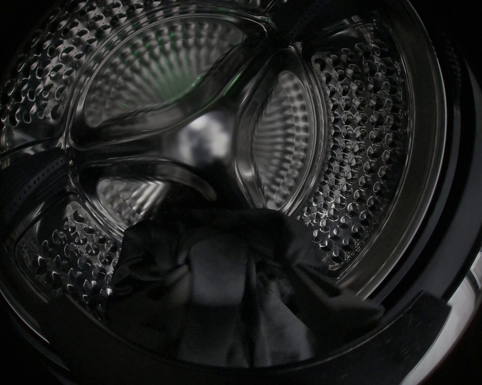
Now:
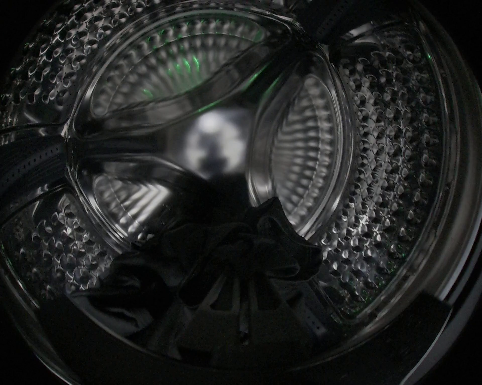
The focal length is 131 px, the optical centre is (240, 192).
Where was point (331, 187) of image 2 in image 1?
[308, 168]
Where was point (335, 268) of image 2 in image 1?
[315, 235]
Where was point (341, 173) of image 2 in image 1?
[316, 155]
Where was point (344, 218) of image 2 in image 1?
[320, 193]
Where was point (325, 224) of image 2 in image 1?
[305, 200]
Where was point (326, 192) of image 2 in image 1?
[305, 172]
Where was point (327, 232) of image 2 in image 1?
[307, 206]
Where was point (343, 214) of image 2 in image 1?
[319, 190]
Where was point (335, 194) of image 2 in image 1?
[312, 173]
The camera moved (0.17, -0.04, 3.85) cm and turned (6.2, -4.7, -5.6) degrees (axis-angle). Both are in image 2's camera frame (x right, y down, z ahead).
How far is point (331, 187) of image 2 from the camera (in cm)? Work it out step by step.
Same point in image 1: (308, 168)
Lens distortion: too large to triangulate
Depth by eye: about 22.0 cm
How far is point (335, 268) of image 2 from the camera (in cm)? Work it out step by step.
Same point in image 1: (315, 235)
Lens distortion: too large to triangulate
Depth by eye: about 16.1 cm
